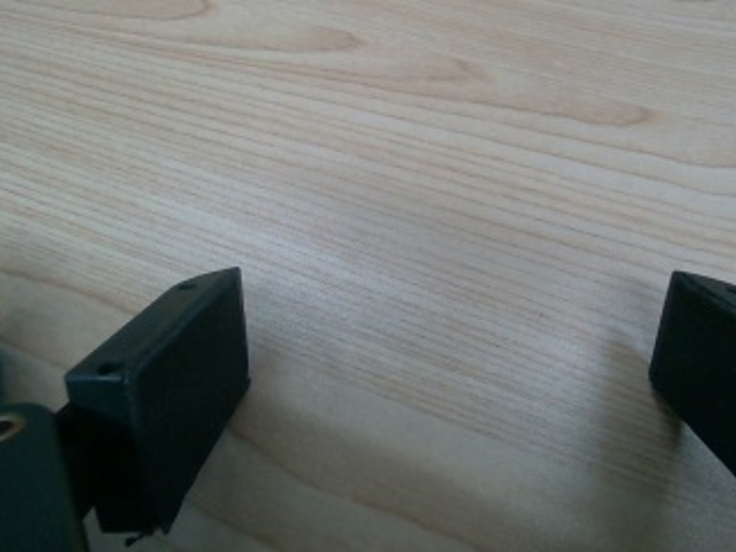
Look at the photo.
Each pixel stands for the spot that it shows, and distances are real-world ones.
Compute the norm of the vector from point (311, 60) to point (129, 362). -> Around 4 in
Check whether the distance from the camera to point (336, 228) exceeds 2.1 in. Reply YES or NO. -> YES
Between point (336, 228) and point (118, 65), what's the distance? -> Around 3 in
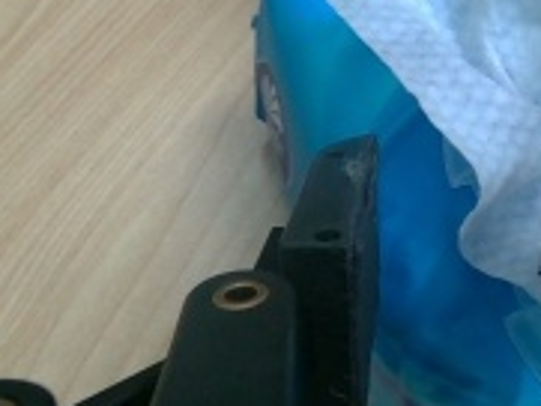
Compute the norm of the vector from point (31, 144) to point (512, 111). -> Around 6 in
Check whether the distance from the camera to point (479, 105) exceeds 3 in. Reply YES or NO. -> YES
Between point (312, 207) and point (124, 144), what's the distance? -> Around 5 in
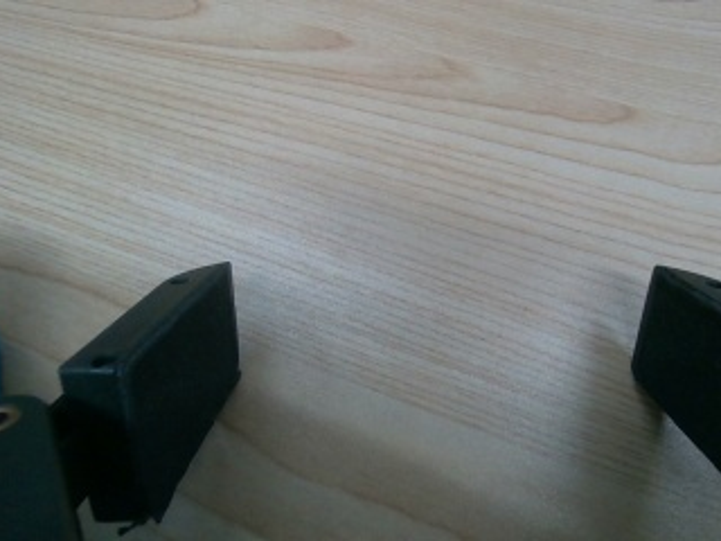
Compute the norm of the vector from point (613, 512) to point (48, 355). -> Around 5 in
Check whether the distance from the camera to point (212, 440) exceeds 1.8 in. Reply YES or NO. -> YES
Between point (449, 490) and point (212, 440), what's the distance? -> Around 2 in
